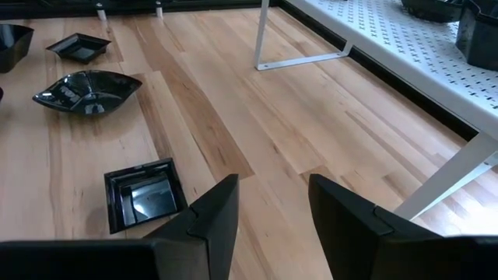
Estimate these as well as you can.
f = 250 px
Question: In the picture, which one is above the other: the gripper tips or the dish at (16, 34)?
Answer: the dish at (16, 34)

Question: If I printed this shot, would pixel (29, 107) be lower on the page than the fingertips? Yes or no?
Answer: no

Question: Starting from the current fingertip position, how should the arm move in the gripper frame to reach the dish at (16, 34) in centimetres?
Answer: 34.2 left, 7.1 up, 28.2 forward

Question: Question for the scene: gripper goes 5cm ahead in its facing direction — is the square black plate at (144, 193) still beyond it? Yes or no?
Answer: yes

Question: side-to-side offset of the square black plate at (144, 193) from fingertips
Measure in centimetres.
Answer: 11.3 left

